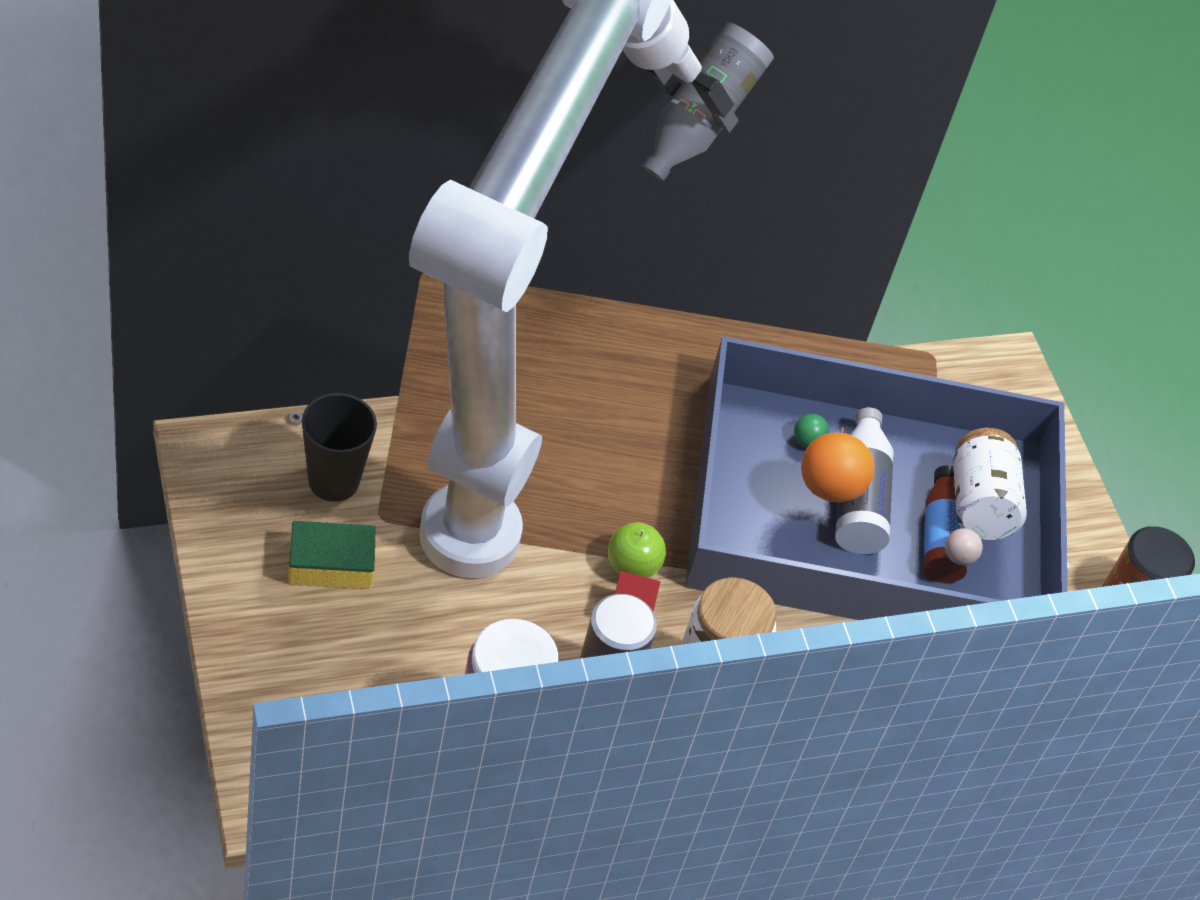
Give me the depth of the bottle near <941, 528>. In feet, please. Leave out the unit.
7.8
Give me the depth of the jar near <989, 484>. In feet, please. Leave out the unit.
7.7
Give me the depth of the surface at <991, 491>. In feet, please. Leave out the unit.
7.7
Give me the depth of the surface at <1076, 14>. In feet, please. Leave out the unit.
13.6
